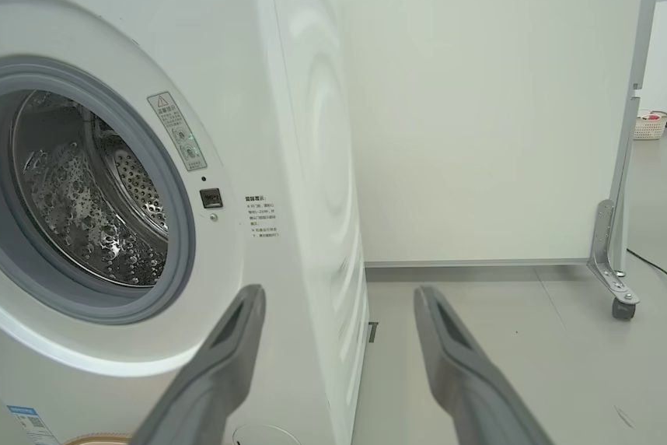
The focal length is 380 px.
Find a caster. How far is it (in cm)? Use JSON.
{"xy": [623, 310], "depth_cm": 80.6}
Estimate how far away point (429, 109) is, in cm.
83.0
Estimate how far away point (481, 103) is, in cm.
80.6
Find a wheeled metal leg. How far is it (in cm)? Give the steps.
Pixel: (599, 263)
Edge pixels: (596, 216), (622, 319)
Size in the image = √((622 − 596)² + (319 − 216)²) = 106 px
Real size ≈ 24.4 cm
Depth = focal length × real size ÷ size in the image = 380 × 24.4 ÷ 106 = 87.5 cm
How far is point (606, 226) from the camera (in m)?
0.89
